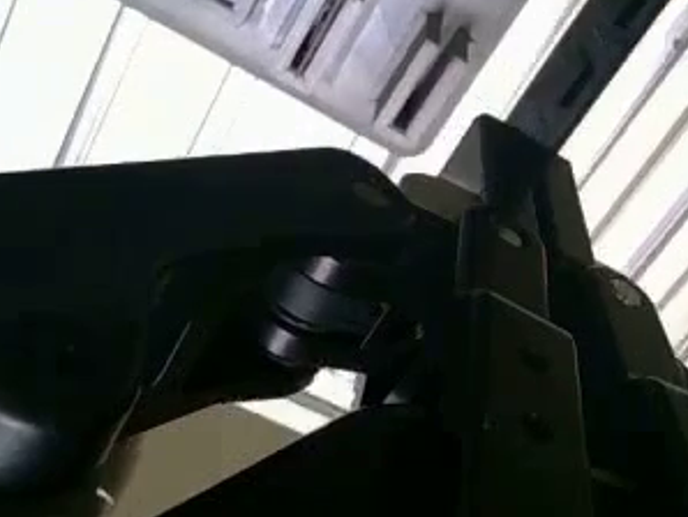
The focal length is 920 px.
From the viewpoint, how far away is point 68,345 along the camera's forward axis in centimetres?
7.6

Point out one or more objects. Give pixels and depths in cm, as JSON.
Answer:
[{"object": "black pivot pin", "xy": [308, 291], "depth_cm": 10.7}]

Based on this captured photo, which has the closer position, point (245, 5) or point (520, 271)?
point (520, 271)

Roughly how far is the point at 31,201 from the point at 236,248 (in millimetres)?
19

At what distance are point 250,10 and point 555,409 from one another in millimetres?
225

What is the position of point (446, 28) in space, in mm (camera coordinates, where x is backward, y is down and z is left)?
(-283, -72, -32)

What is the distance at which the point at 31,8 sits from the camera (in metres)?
0.310

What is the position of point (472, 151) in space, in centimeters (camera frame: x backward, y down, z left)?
(-14.6, -1.7, -2.1)

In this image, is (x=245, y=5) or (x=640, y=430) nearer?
(x=640, y=430)

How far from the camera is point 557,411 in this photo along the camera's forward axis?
0.083 m

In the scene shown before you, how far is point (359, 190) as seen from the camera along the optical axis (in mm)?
112

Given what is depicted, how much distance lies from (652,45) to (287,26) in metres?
0.118

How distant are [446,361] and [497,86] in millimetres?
225

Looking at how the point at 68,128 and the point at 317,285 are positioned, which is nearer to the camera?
the point at 317,285

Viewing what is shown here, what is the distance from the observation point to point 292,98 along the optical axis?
0.312m

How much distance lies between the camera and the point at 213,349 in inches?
4.09

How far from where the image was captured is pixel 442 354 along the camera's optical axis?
9.2 centimetres

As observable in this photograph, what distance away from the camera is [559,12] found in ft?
0.935
